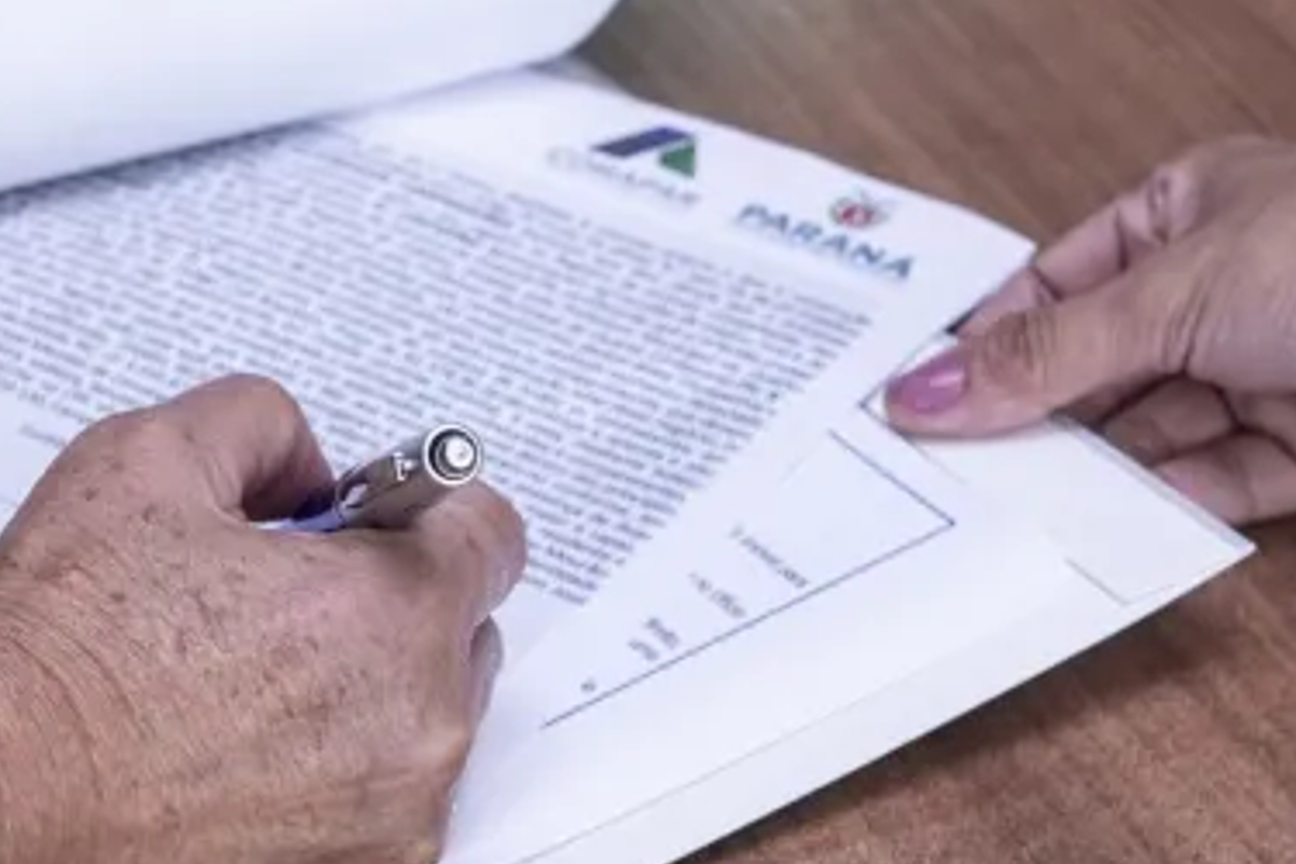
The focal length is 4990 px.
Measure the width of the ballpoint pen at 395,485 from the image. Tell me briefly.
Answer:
Best guess: 1.3 cm.
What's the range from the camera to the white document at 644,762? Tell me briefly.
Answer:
It's roughly 91.5 cm from the lens.
